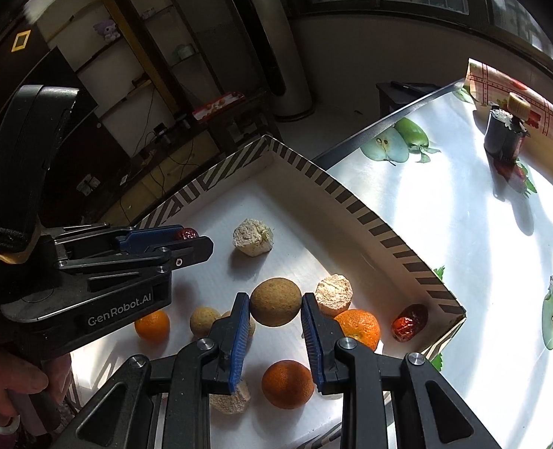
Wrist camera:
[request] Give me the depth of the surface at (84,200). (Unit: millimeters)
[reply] Approximately 1434 mm.
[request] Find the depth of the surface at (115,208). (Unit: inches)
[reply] Approximately 51.4 in.
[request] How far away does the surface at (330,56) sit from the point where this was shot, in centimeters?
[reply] Approximately 130.4 cm.
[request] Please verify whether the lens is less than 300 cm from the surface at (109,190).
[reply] Yes.
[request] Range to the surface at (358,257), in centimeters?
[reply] Approximately 16.3 cm.
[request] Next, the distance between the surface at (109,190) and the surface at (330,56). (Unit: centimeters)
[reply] Approximately 191.0 cm.
